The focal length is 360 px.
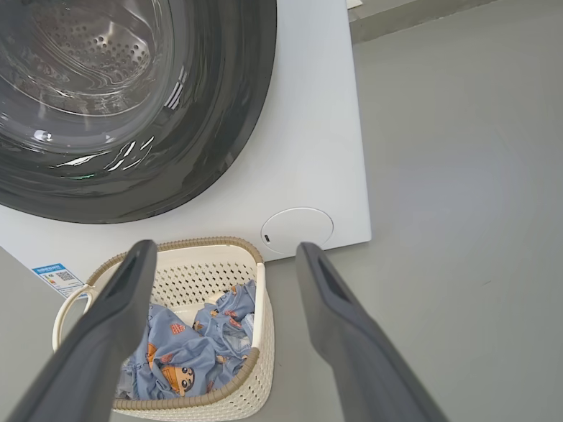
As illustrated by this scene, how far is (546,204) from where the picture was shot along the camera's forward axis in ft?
1.902

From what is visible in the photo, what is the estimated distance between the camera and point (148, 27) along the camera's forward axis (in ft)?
1.170

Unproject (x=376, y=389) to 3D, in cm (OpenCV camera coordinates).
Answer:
(1.6, 3.1, 6.8)

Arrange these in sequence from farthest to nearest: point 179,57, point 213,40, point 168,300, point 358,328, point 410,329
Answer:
point 168,300
point 410,329
point 179,57
point 213,40
point 358,328

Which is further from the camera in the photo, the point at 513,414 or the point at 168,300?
the point at 168,300

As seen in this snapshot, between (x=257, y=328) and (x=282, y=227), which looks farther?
(x=282, y=227)

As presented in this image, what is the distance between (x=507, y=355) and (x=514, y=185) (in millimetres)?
279

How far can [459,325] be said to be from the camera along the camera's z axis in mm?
491

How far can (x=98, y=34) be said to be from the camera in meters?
0.364

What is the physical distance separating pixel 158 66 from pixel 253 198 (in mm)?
212

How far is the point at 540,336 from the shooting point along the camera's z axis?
0.464m

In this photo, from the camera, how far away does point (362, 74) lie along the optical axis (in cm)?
97.1

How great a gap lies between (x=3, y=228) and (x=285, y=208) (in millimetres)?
436

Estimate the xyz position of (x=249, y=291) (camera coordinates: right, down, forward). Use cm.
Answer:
(-3.9, 10.0, 45.0)

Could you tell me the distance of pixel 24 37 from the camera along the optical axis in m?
0.354

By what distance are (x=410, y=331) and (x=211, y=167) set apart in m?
0.329

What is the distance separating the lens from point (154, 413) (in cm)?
37.5

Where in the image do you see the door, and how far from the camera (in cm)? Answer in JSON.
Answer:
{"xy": [216, 114], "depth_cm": 35.7}
